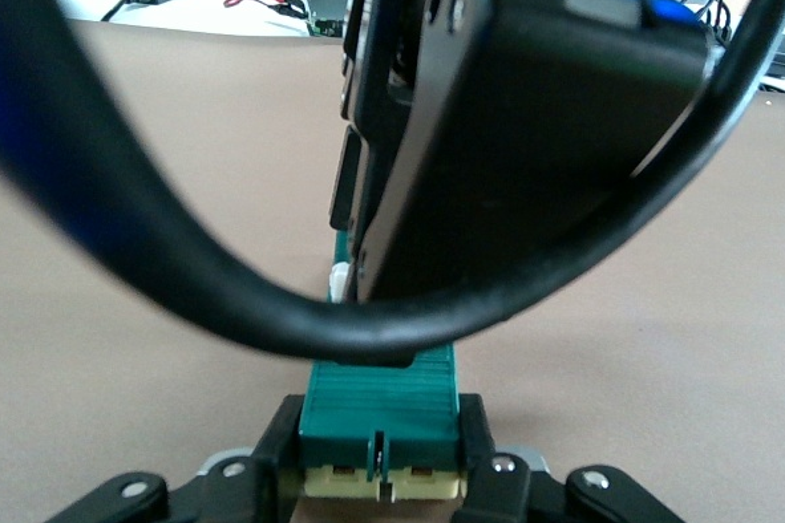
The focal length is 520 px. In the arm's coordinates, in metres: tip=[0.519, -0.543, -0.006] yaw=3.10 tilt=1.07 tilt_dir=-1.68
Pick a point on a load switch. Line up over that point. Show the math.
Load switch: at (385, 402)
Where the gripper would land: (383, 423)
Error right in the image ≈ 0.000 m
Error up in the image ≈ -0.013 m (as if seen from straight overhead; perspective puts the point's pixel above the landing spot)
Image right, in the arm's axes = (cos(yaw), sin(yaw)) = (cos(3.10), sin(3.10)) = (-0.999, 0.042)
Image up, in the arm's axes = (-sin(yaw), cos(yaw)) = (-0.042, -0.999)
Move = error right · image right + error up · image up = 0.000 · (-0.999, 0.042) + (-0.013) · (-0.042, -0.999) = (0.001, 0.013) m
New position = tip + move = (0.519, -0.543) + (0.001, 0.013) = (0.520, -0.530) m
Distance to move = √(0.001² + 0.013²) = 0.013 m
Lined up already (within 0.02 m)? 0.013 < 0.02, so yes
